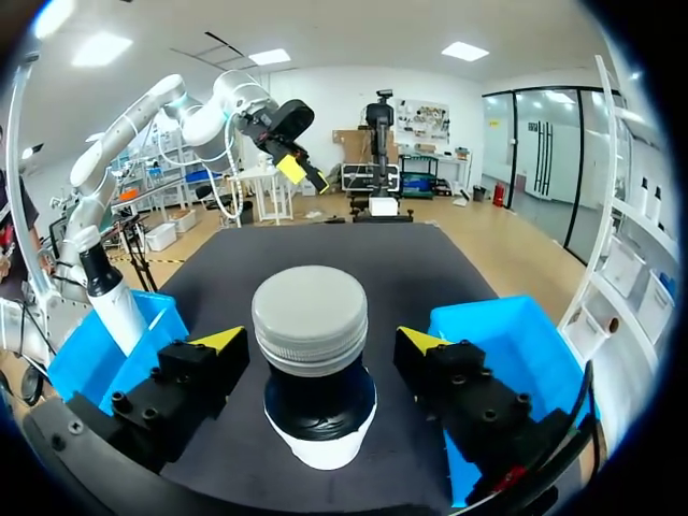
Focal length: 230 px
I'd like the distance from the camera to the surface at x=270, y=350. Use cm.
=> about 6.4cm
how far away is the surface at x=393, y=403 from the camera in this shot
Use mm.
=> about 202mm
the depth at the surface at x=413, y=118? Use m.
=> about 3.589m
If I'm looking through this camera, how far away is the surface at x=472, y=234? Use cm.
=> about 235.1cm
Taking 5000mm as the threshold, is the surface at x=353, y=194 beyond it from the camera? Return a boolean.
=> false
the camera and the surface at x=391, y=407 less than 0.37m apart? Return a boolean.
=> true
